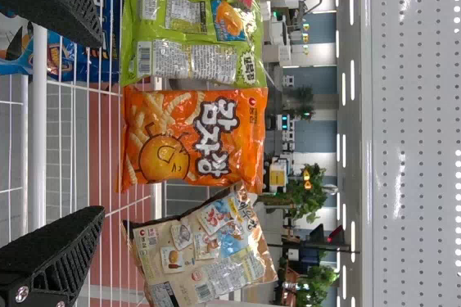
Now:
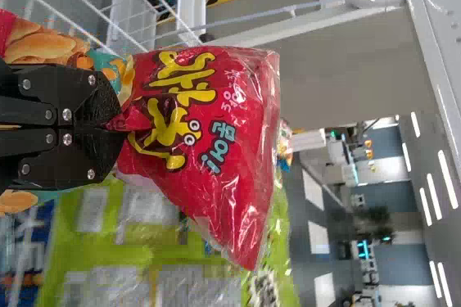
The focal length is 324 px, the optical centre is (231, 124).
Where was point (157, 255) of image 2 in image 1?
[189, 39]
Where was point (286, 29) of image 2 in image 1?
out of view
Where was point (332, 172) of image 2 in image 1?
[269, 51]
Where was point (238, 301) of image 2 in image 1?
[235, 67]
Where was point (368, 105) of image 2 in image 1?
out of view
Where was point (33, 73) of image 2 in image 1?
moved
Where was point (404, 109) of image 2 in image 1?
out of view
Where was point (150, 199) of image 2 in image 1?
[182, 5]
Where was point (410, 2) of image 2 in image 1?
out of view
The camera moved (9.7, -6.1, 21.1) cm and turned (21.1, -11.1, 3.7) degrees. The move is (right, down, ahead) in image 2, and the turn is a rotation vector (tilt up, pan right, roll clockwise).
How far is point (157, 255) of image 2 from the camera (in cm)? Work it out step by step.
Same point in image 1: (189, 39)
Lens distortion: small
Corrected for the turn = (189, 39) rotated by (-21.1, 11.1, -3.7) degrees = (252, 162)
Shift in x = 252 - 157 = 95 px
Pixels from centre = 252 - 231 = 21 px
Depth = (focal length · move right - pixels from centre · move ahead) / shift = (324 · 9.7 - 21 · 21.1) / 95 = (3142.8 - 443.1) / 95 = 2699.7 / 95 = 28.4 cm
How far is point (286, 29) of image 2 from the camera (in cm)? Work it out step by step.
Same point in image 1: out of view, so can't triangulate
Depth by eye ≈ 37.9 cm
